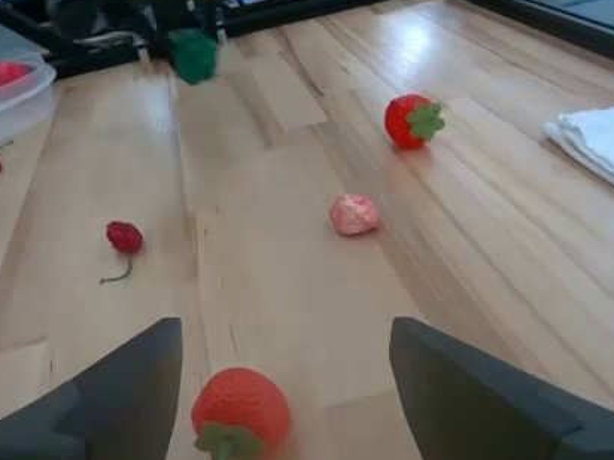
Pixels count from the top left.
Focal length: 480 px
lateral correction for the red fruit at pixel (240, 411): Left.
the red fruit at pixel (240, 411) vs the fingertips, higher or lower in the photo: Lower.
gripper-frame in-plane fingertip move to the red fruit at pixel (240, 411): Left 1 centimeter, down 7 centimeters.
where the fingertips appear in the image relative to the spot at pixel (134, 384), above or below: Above.
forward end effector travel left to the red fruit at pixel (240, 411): 6 centimeters.
